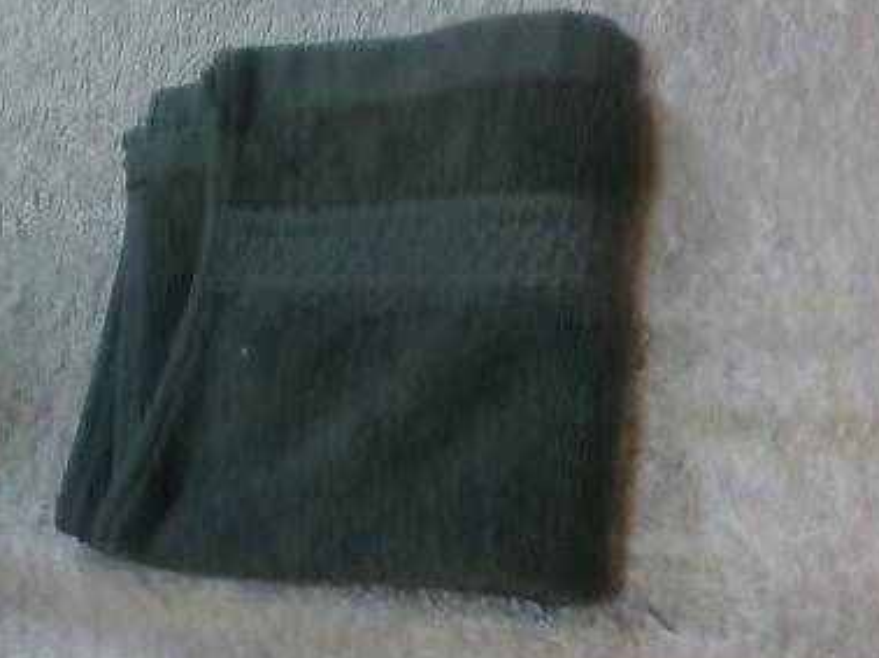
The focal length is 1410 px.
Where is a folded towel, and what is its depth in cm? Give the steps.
Pixel: (382, 305)
Edge pixels: (337, 583), (380, 41)
Size in pixels = sqrt((380 - 337)^2 + (583 - 41)^2) = 544 px
Actual size ≈ 16.9 cm
Distance = focal length * actual size / size in pixels = 1410 * 16.9 / 544 = 43.8 cm
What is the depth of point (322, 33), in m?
0.459
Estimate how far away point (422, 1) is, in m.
0.446
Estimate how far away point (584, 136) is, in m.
0.390
